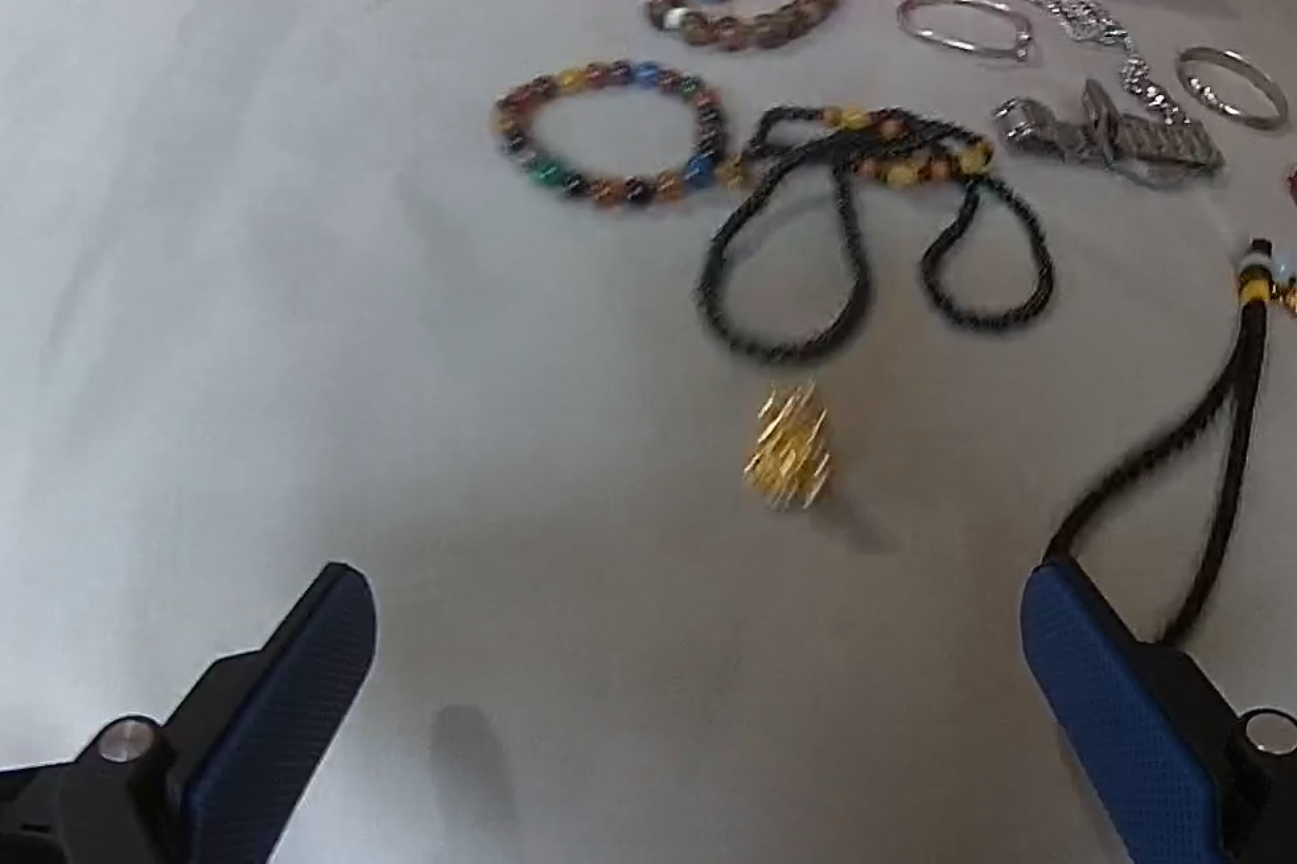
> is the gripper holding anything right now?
no, its jaws are open and not holding anything.
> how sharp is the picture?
it's a bit blurry, with some motion blur on the jewelry.
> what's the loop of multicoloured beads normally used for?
wearing on the wrist
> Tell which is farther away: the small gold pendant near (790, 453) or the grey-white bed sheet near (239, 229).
The grey-white bed sheet.
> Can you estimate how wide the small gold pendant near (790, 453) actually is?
Close to 1.5cm.
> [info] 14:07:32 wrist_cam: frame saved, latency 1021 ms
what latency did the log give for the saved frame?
the log gave a latency of 1021 ms.
